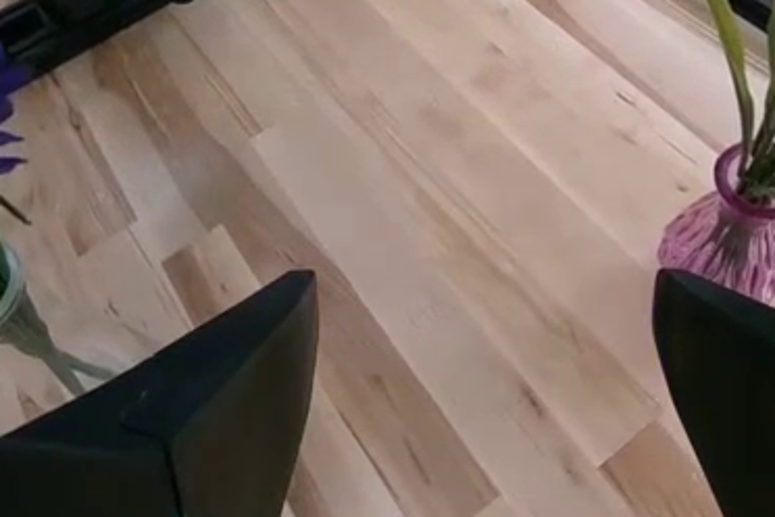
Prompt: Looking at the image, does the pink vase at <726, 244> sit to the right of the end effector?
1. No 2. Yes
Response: 2

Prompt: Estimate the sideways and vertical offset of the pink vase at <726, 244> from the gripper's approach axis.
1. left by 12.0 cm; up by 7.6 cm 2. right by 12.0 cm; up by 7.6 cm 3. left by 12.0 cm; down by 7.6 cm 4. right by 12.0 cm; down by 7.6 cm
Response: 4

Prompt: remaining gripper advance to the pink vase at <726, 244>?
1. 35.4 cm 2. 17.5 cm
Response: 2

